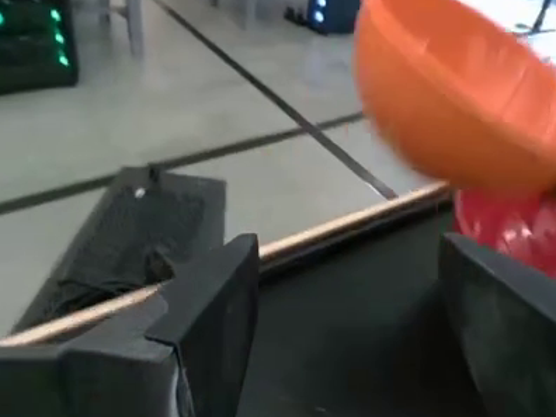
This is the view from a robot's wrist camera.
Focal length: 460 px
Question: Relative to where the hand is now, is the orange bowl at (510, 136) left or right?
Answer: right

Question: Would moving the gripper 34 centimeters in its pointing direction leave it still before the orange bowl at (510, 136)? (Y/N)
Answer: N.

